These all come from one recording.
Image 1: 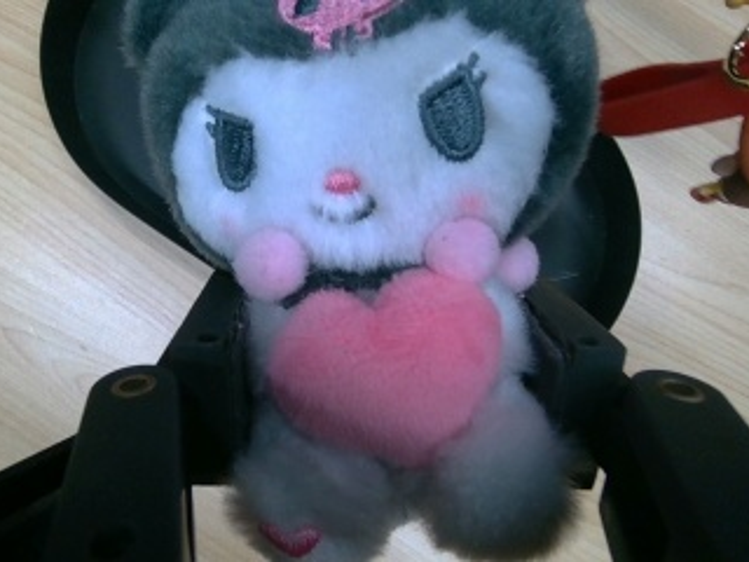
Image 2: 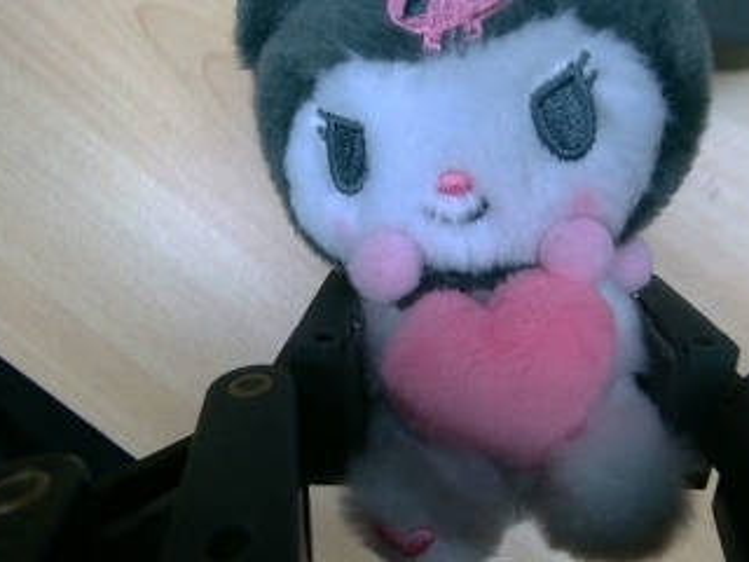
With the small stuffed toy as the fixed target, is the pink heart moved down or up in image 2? Up.
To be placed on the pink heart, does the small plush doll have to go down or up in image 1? Down.
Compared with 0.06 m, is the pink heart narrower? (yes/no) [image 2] Yes.
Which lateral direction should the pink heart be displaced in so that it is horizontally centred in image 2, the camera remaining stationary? Left.
